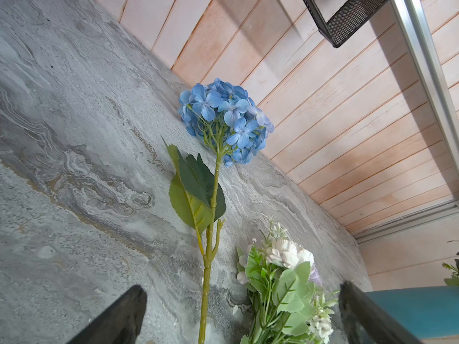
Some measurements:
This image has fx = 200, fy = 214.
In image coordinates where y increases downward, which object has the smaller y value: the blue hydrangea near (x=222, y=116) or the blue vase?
the blue hydrangea
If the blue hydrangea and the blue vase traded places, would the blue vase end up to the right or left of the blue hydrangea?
left
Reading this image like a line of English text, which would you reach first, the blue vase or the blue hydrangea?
the blue hydrangea
